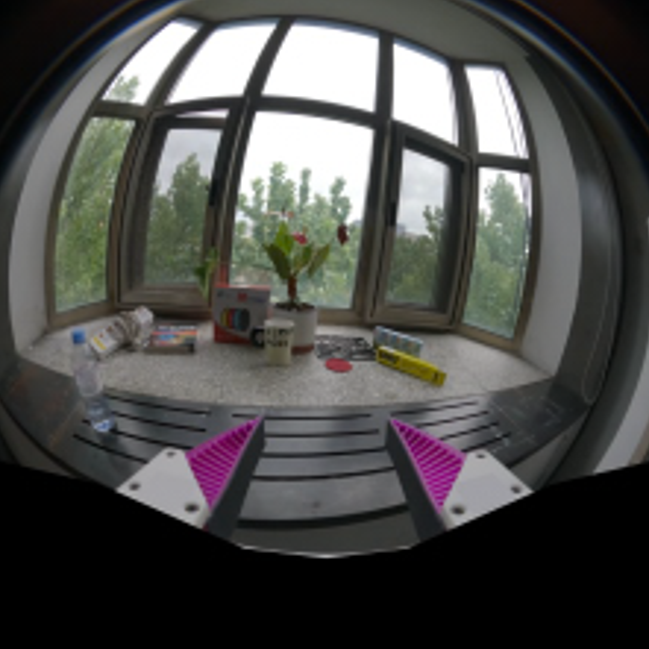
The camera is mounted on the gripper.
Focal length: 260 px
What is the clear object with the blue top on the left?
A plastic bottle

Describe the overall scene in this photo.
A gripper with two magenta-ribbed fingers faces a speckled windowsill below a large set of framed windows. Assorted small items, including boxes and a potted plant, sit along the sill. Green trees and a pale sky can be seen outside.

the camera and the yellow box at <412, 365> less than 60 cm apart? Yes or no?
No.

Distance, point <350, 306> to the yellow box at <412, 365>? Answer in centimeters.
59.9 cm

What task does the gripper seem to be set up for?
Possibly picking up or tidying small items

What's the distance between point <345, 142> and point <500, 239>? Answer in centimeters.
roughly 102.0 cm

